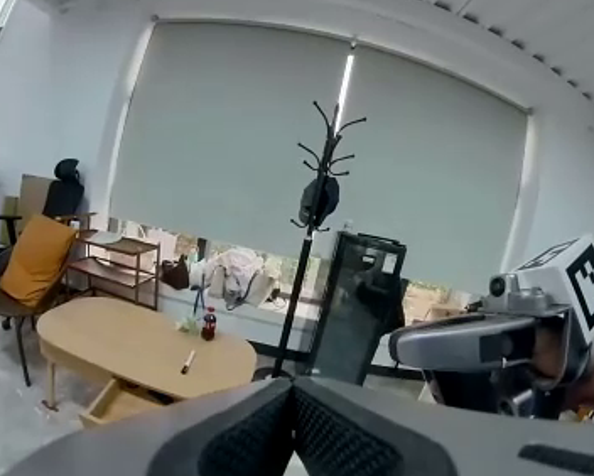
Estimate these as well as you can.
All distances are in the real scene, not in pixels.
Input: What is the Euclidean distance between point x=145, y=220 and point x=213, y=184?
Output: As the crow flies, point x=145, y=220 to point x=213, y=184 is 67 centimeters.
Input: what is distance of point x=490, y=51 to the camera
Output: The distance between the lens and point x=490, y=51 is 147 centimeters.
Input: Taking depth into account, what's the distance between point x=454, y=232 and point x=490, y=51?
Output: The estimated distance from point x=490, y=51 to point x=454, y=232 is 148 centimeters.
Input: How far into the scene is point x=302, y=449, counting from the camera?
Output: Point x=302, y=449 has a depth from the camera of 9 centimeters.
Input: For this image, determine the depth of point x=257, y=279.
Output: The camera is separated from point x=257, y=279 by 177 centimeters.
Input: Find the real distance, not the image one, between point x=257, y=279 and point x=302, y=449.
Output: The actual distance between point x=257, y=279 and point x=302, y=449 is close to 172 centimeters.
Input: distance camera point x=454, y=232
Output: Point x=454, y=232 sits 191 centimeters from the camera.
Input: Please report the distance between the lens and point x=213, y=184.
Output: Seen from the camera, point x=213, y=184 lies at a depth of 191 centimeters.
